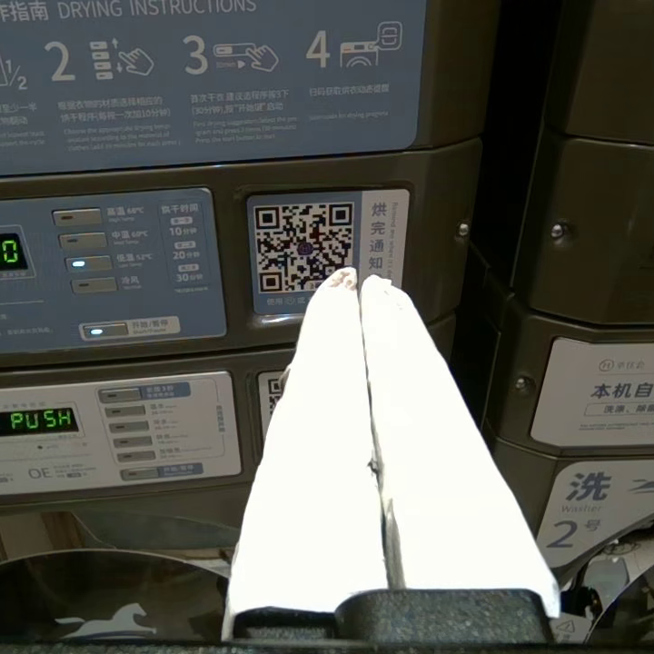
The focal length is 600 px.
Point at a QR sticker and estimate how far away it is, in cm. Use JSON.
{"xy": [305, 237], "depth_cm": 37.9}
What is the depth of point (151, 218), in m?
0.35
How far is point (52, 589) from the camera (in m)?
0.58
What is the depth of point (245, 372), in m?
0.43
